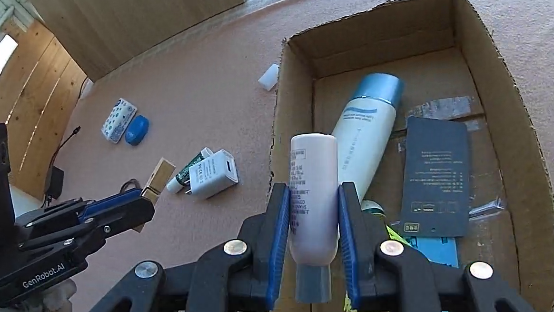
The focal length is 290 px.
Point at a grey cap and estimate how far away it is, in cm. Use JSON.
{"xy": [312, 280], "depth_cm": 10.6}
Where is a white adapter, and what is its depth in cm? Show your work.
Position in the image: (212, 175)
Endpoints: (203, 159), (220, 191)
Size in pixels = sqrt((220 - 203)**2 + (191 - 159)**2) = 36 px
Real size ~ 3.7 cm
Distance from the camera = focal length * real size / size in pixels = 290 * 3.7 / 36 = 29.8 cm
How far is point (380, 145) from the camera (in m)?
0.211
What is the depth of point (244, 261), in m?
0.074
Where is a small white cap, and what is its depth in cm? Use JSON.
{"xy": [267, 80], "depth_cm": 33.1}
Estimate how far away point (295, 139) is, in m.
0.121
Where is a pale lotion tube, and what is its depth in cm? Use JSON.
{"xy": [312, 184], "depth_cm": 11.3}
